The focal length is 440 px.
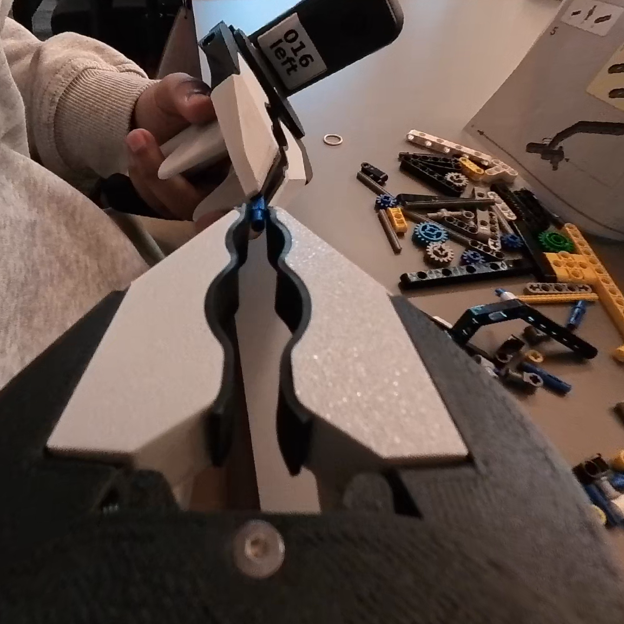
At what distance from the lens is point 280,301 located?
11.3 cm

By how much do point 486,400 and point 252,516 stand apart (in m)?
0.043

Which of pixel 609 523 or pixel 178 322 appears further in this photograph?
pixel 609 523

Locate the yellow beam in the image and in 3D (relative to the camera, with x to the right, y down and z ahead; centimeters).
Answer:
(616, 299), at (17.6, -1.1, 28.2)

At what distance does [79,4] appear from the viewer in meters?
0.849

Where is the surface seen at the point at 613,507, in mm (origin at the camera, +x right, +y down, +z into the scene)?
(123, 78, 213)

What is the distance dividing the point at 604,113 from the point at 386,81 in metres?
0.217

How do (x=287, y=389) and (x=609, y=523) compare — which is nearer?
(x=287, y=389)

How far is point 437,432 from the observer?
2.89 inches

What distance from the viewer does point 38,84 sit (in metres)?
0.249

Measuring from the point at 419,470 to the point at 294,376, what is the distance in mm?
24

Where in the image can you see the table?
[431,67]

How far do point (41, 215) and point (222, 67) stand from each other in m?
0.117

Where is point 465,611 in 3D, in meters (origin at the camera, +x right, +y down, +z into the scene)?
(0.015, 0.030, 0.053)

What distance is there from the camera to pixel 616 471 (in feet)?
0.748

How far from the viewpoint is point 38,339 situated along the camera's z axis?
16.9 centimetres

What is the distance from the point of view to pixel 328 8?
0.752 feet

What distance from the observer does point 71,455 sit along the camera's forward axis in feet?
0.209

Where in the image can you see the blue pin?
(258, 214)
